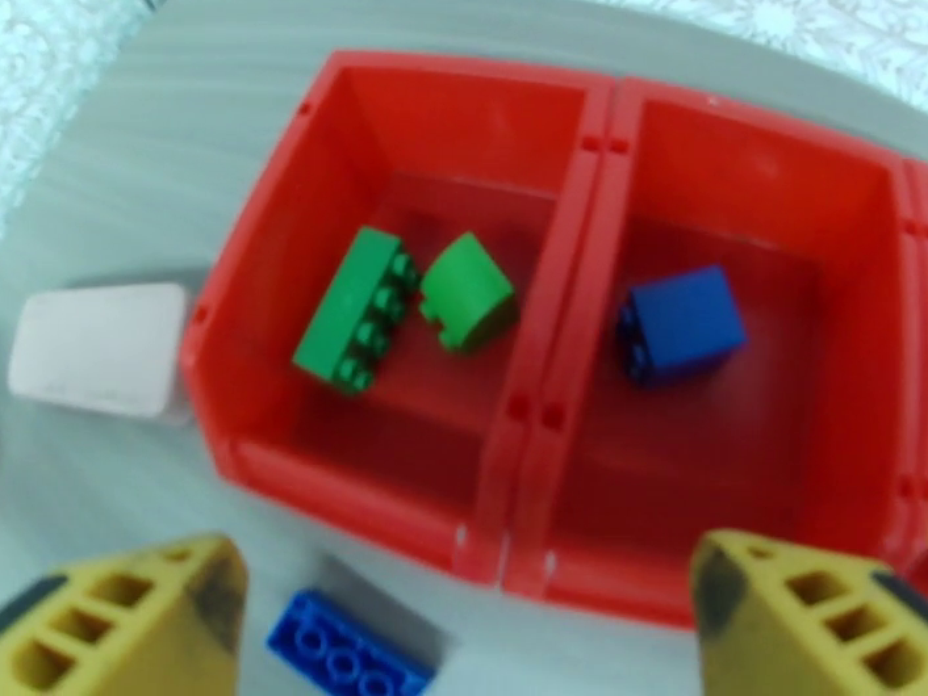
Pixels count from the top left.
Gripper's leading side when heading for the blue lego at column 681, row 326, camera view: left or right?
right
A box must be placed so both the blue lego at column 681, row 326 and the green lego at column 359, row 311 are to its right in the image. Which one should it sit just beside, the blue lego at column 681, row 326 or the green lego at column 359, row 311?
the green lego
